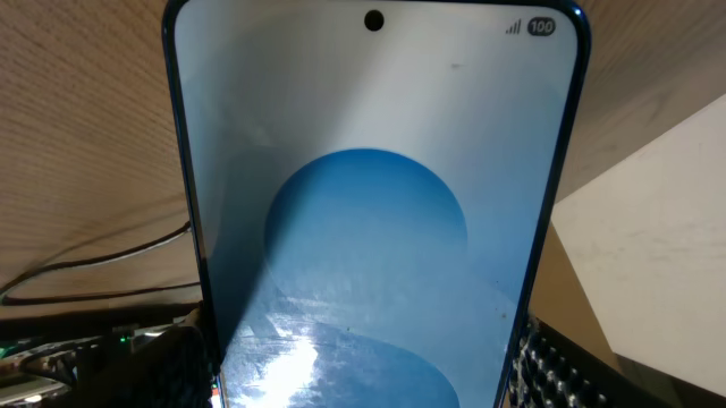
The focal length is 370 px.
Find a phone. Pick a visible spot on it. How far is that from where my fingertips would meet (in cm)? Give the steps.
Where the fingertips would meet: at (362, 334), depth: about 9.5 cm
Phone: at (374, 113), depth: about 6.2 cm
Forward = object depth - fingertip depth = 6.2 - 9.5 = -3.3 cm
Right of the fingertips: about 0.2 cm
Down from the fingertips: about -4.9 cm
Straight-line distance = sqrt(forward^2 + right^2 + down^2) = sqrt((-3.3)^2 + 0.2^2 + (-4.9)^2) = 5.9 cm
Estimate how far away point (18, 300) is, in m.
0.297
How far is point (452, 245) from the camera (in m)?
0.073
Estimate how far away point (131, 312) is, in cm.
46.9
